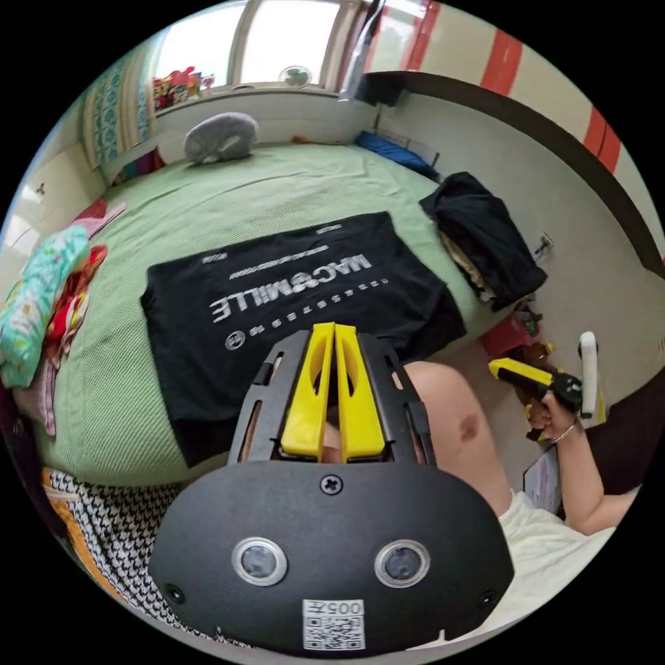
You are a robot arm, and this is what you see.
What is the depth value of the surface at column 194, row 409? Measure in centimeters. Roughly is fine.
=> 24 cm
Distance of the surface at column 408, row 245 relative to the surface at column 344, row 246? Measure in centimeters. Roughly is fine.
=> 19 cm
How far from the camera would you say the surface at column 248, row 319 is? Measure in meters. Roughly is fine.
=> 0.31 m
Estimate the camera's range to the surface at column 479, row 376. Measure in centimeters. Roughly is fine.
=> 101 cm
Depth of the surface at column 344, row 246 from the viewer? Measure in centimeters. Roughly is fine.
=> 42 cm
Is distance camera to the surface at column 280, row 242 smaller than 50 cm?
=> Yes
